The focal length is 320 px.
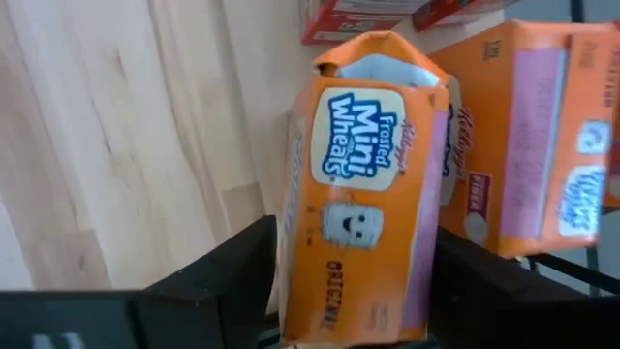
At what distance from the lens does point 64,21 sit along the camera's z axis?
0.186 meters

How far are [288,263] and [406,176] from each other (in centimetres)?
3.6

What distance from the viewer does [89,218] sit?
0.635 ft

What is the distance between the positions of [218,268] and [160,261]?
0.162m

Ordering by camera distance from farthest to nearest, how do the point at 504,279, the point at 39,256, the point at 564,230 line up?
the point at 39,256 > the point at 564,230 > the point at 504,279

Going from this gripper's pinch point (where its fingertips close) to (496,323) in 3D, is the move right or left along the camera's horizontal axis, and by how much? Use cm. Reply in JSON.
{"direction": "right", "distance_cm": 2.6}

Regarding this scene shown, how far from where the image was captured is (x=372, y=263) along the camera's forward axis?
76 millimetres

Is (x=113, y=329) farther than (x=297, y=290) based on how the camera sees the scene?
No

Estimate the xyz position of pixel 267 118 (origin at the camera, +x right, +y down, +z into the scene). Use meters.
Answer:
(-0.030, -0.039, 0.217)

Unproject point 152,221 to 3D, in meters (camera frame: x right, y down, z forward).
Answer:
(-0.103, 0.030, 0.203)

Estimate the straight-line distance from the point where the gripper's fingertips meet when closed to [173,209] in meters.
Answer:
0.139

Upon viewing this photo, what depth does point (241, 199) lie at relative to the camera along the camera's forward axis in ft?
0.708

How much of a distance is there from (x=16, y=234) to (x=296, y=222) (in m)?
0.204

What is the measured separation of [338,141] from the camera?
73 mm

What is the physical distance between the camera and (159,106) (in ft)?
0.657

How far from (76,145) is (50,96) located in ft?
0.105

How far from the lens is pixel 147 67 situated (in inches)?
7.77

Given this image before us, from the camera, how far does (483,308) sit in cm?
6.5

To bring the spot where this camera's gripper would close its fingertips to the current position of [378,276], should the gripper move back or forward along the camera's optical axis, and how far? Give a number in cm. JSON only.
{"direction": "back", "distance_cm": 3.3}

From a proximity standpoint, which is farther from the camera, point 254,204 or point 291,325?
point 254,204

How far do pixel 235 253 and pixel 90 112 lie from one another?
0.175 meters

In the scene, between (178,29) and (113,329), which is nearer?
(113,329)

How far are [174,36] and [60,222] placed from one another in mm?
135

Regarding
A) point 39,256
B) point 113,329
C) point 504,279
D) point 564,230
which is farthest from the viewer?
point 39,256

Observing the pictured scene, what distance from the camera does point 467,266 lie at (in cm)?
7.1

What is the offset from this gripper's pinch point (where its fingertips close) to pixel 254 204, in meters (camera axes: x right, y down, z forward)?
(-0.050, 0.001, 0.109)

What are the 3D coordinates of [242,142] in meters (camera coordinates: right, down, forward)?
(-0.047, -0.023, 0.214)
